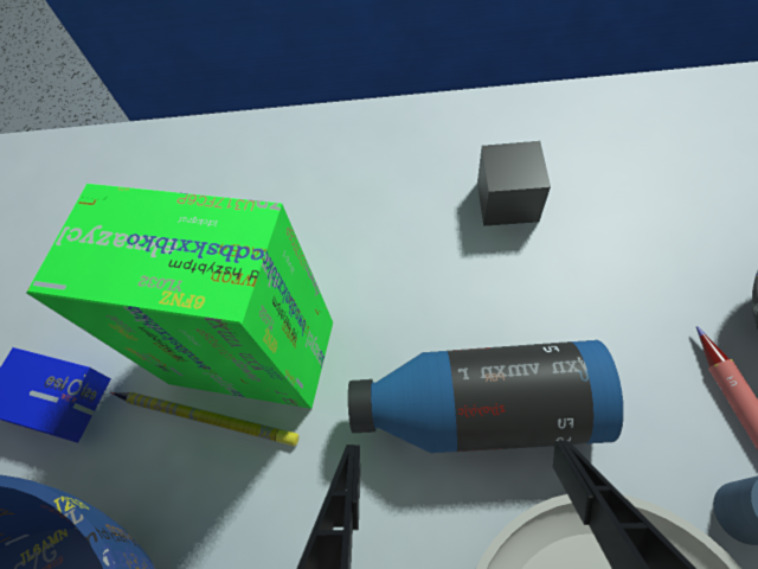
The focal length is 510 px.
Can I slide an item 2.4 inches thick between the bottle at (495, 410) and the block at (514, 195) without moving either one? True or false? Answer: True.
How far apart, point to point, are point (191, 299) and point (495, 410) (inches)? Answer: 6.2 inches.
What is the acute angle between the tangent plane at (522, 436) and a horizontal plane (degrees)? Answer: 65 deg.
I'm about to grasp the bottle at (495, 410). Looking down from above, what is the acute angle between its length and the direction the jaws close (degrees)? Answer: 1 deg.
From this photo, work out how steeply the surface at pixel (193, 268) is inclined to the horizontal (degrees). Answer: 0 deg.
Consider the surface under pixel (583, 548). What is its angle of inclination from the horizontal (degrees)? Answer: 0 deg.
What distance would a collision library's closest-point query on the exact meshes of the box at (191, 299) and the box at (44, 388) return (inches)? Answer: 1.6 inches.
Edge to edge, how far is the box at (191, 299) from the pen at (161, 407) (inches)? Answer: 0.4 inches.
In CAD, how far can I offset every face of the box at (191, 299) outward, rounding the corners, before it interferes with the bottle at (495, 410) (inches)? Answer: 1.0 inches.
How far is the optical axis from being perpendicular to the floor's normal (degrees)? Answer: 62 deg.
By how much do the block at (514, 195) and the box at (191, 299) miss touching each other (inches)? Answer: 5.2 inches.
